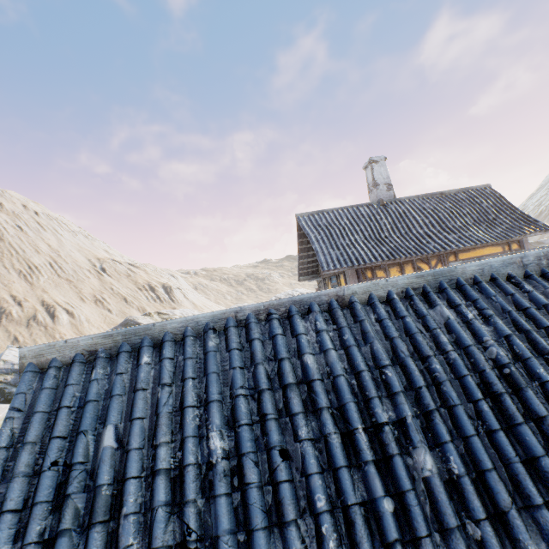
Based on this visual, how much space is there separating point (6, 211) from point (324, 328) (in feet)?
297

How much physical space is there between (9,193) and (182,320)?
339 ft

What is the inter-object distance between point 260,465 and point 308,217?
12.0 m

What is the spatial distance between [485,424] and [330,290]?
4.79 feet

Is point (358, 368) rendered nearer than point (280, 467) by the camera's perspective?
No

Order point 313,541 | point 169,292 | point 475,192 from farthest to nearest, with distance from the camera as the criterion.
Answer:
point 169,292
point 475,192
point 313,541

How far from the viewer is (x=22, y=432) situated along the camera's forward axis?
1.97m

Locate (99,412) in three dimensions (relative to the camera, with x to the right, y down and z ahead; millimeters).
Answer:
(-1302, 1022, 2037)

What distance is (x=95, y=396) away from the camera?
2086 millimetres

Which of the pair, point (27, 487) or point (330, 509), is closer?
point (330, 509)

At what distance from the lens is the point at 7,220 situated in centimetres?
6138

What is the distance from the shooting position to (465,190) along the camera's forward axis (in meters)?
13.9

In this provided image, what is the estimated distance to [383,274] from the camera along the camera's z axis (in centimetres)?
1106

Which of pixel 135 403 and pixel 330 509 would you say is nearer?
pixel 330 509

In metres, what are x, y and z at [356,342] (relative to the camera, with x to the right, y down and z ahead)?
(0.69, 0.58, 2.33)

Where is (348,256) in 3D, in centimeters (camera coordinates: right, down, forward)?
(294, -73, 1086)

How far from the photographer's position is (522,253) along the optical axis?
2816mm

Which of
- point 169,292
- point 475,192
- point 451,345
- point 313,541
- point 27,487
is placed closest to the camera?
point 313,541

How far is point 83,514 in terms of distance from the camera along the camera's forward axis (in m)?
1.64

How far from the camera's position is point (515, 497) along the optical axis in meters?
1.67

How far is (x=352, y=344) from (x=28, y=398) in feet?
8.48

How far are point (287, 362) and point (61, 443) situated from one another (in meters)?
1.67

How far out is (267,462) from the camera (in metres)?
1.79
